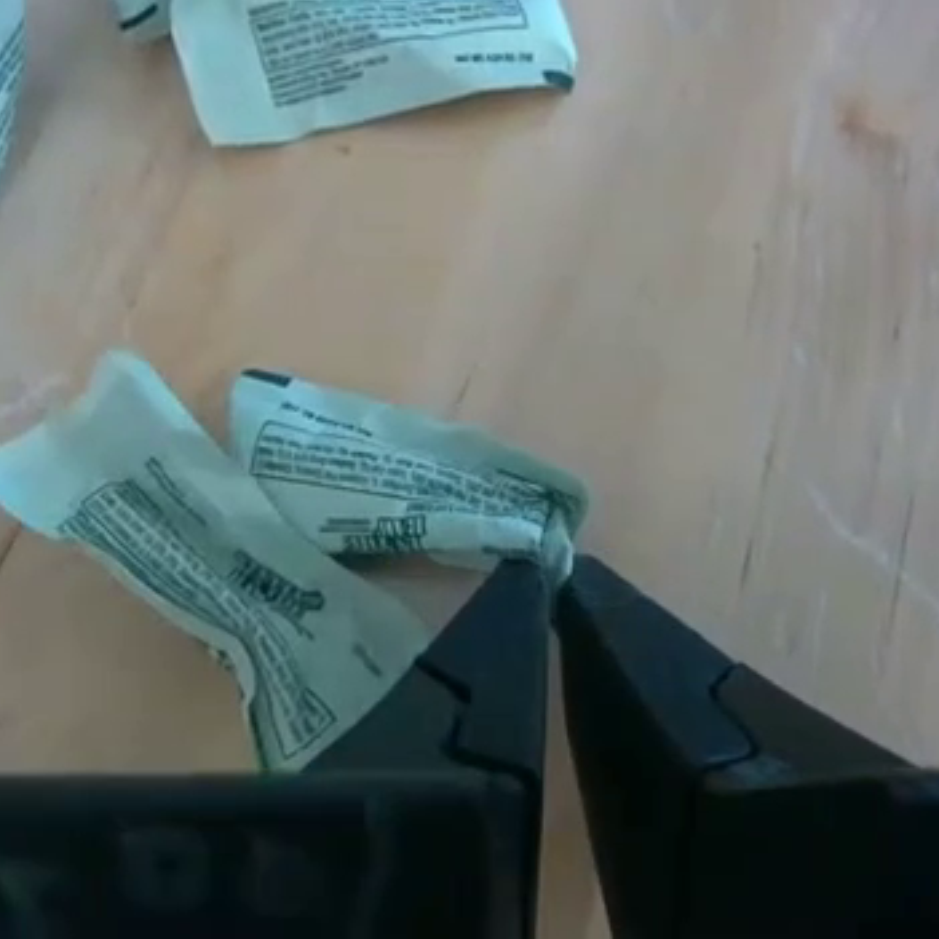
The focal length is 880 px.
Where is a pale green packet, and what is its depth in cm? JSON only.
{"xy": [394, 482], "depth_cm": 11.4}
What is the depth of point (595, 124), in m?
0.137
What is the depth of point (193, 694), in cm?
11.1
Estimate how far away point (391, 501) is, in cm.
11.3
